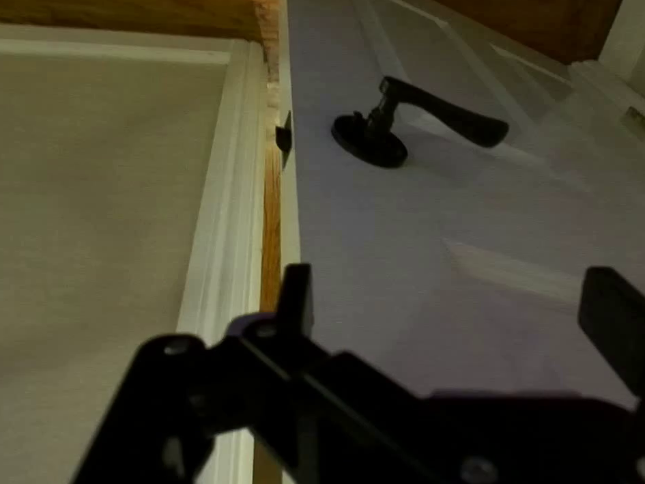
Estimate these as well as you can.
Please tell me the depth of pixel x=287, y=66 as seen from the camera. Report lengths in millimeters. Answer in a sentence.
From the lens, pixel x=287, y=66 is about 490 millimeters away.
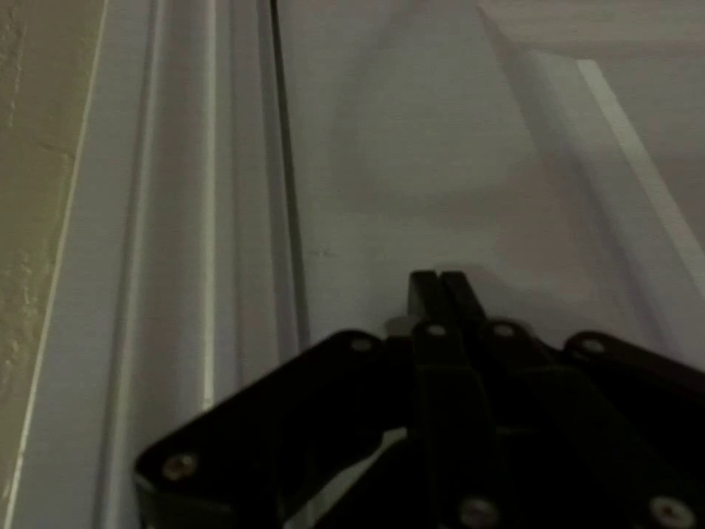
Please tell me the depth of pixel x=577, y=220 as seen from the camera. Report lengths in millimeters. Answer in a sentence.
From the lens, pixel x=577, y=220 is about 201 millimeters away.
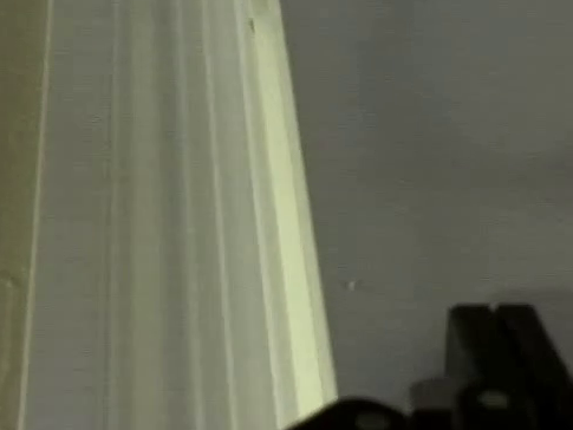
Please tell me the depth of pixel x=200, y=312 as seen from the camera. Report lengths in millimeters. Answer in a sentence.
From the lens, pixel x=200, y=312 is about 249 millimeters away.
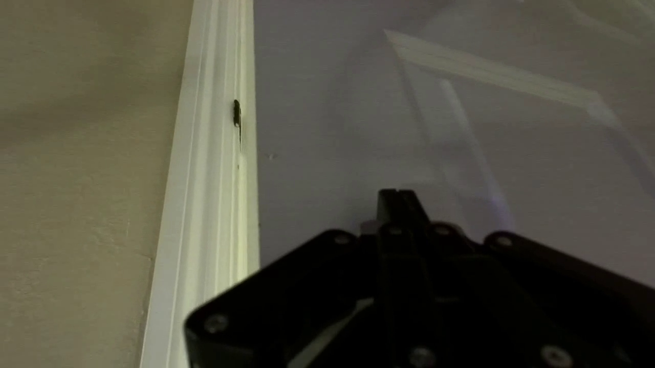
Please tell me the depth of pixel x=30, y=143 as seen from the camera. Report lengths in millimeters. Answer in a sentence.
From the lens, pixel x=30, y=143 is about 402 millimeters away.
